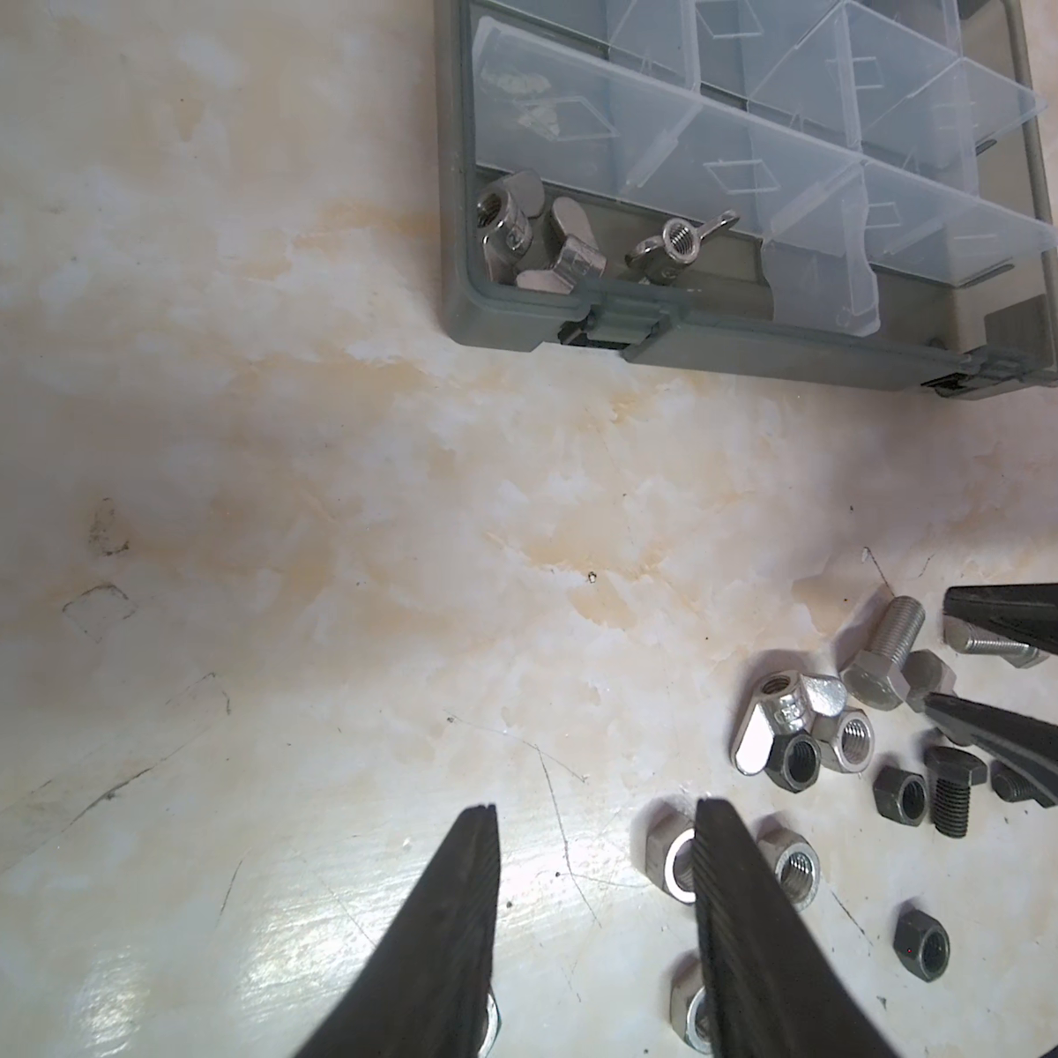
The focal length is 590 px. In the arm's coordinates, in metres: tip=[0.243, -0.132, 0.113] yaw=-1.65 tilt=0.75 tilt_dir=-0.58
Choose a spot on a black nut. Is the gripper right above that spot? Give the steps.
Black nut: pixel (920, 935)
Spot straight below the gripper: (446, 731)
Offset right in the image ≈ 0.206 m
Offset up in the image ≈ -0.093 m
Image right, in the arm's axes = (cos(yaw), sin(yaw)) = (cos(-1.65), sin(-1.65)) = (-0.079, -0.997)
Image up, in the arm's axes = (-sin(yaw), cos(yaw)) = (0.997, -0.079)
Move = offset right · image right + offset up · image up = 0.206 · (-0.079, -0.997) + (-0.093) · (0.997, -0.079) = (-0.109, -0.198) m
New position = tip + move = (0.243, -0.132) + (-0.109, -0.198) = (0.134, -0.330) m
Distance to move = √((-0.109)² + (-0.198)²) = 0.226 m
Lined up (within 0.02 m)? 0.226 ≥ 0.02, so no
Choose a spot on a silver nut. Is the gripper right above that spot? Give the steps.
Silver nut: pixel (790, 853)
Spot straight below the gripper: (446, 731)
Offset right in the image ≈ 0.132 m
Offset up in the image ≈ -0.051 m
Image right, in the arm's axes = (cos(yaw), sin(yaw)) = (cos(-1.65), sin(-1.65)) = (-0.079, -0.997)
Image up, in the arm's axes = (-sin(yaw), cos(yaw)) = (0.997, -0.079)
Move = offset right · image right + offset up · image up = 0.132 · (-0.079, -0.997) + (-0.051) · (0.997, -0.079) = (-0.061, -0.128) m
New position = tip + move = (0.243, -0.132) + (-0.061, -0.128) = (0.182, -0.260) m
Distance to move = √((-0.061)² + (-0.128)²) = 0.142 m
Lined up (within 0.02 m)? 0.142 ≥ 0.02, so no
